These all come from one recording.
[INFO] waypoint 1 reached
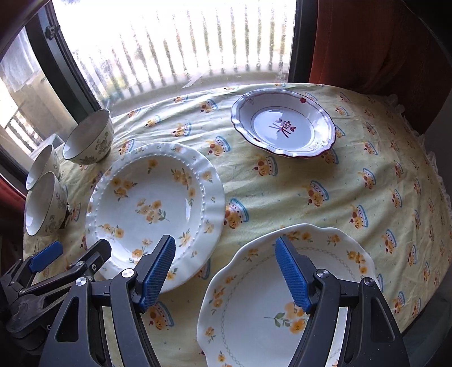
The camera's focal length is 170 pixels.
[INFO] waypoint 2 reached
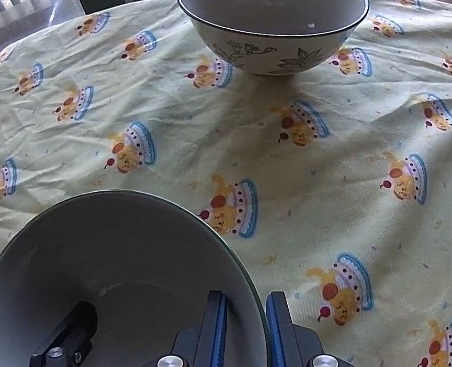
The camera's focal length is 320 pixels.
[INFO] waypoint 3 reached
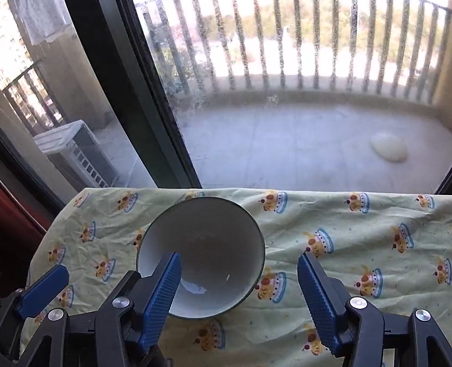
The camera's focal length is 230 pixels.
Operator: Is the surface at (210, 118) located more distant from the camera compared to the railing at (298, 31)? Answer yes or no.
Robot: yes
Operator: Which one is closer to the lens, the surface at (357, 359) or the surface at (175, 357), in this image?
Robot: the surface at (357, 359)
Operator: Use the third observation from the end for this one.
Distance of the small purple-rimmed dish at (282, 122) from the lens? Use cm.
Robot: about 27.7 centimeters
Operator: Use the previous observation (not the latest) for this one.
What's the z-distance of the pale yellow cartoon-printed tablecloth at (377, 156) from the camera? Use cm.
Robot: about 20.0 centimeters
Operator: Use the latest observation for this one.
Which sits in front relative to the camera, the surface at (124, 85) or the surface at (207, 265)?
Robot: the surface at (207, 265)
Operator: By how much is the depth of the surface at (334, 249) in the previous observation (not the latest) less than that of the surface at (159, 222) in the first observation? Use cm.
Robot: 4.2 centimeters
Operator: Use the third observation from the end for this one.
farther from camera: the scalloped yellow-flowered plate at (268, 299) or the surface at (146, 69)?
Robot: the surface at (146, 69)
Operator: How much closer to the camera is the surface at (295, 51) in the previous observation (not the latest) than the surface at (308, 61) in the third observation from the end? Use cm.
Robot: 21.8 centimeters
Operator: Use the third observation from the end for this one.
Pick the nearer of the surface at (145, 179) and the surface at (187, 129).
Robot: the surface at (145, 179)
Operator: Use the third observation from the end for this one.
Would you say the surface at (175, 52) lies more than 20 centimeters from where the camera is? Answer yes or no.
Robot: yes
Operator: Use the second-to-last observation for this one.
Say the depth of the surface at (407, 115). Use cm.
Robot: about 21.4 centimeters
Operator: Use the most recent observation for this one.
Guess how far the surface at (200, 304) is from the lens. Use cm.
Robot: about 20.2 centimeters
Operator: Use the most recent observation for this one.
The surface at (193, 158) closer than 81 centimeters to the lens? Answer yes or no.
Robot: yes
